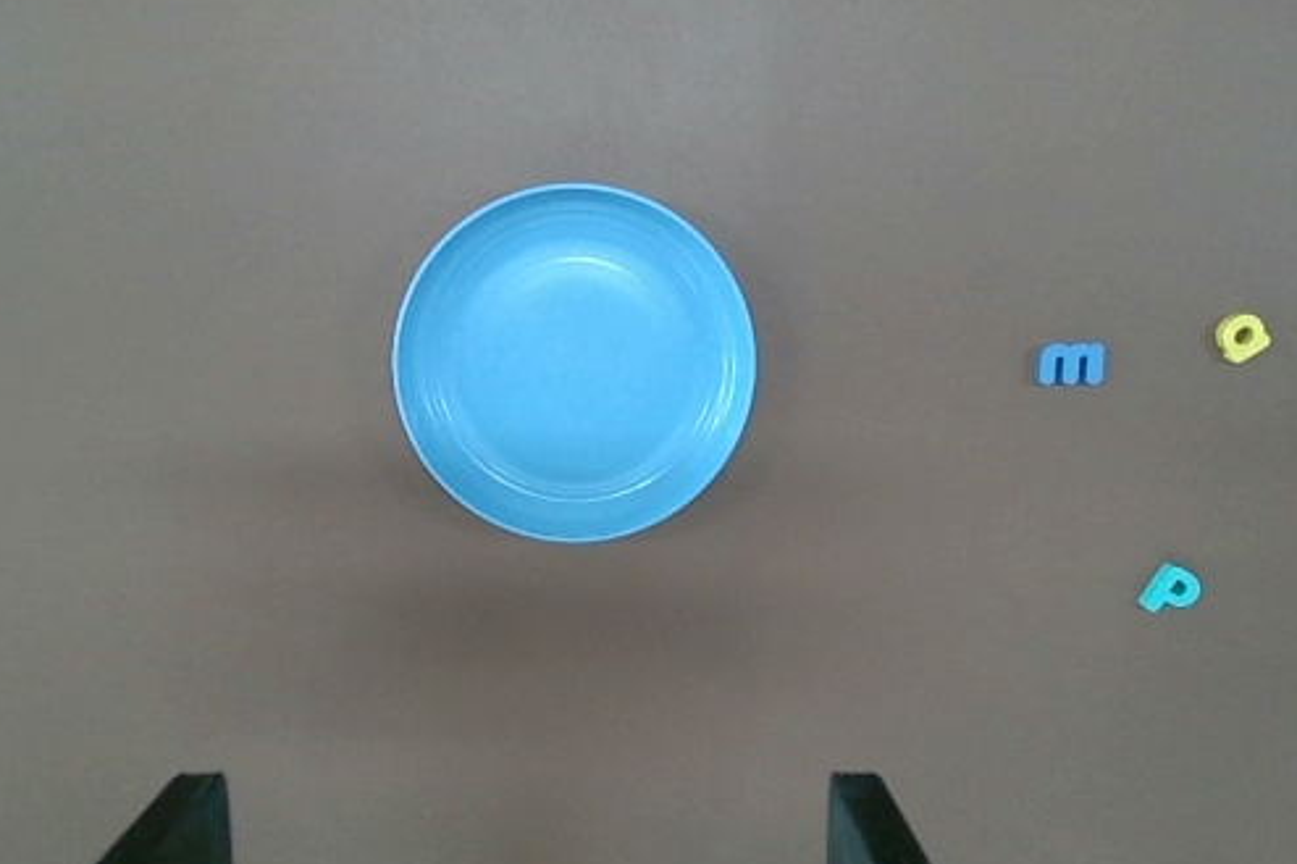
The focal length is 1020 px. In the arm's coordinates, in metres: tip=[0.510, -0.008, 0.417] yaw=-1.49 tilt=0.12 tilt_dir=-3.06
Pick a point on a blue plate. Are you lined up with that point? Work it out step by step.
Blue plate: at (573, 361)
Spot straight below the gripper: (576, 368)
Gap right in the image ~ -0.002 m
Gap up in the image ~ 0.004 m
Image right, in the arm's axes = (cos(yaw), sin(yaw)) = (cos(-1.49), sin(-1.49)) = (0.081, -0.997)
Image up, in the arm's axes = (-sin(yaw), cos(yaw)) = (0.997, 0.081)
Move = gap right * image right + gap up * image up = -0.002 * (0.081, -0.997) + 0.004 * (0.997, 0.081) = (0.004, 0.002) m
New position = tip + move = (0.510, -0.008) + (0.004, 0.002) = (0.514, -0.006) m
Distance to move = sqrt(0.004**2 + 0.002**2) = 0.004 m
Lined up (within 0.02 m)? 0.004 < 0.02, so yes
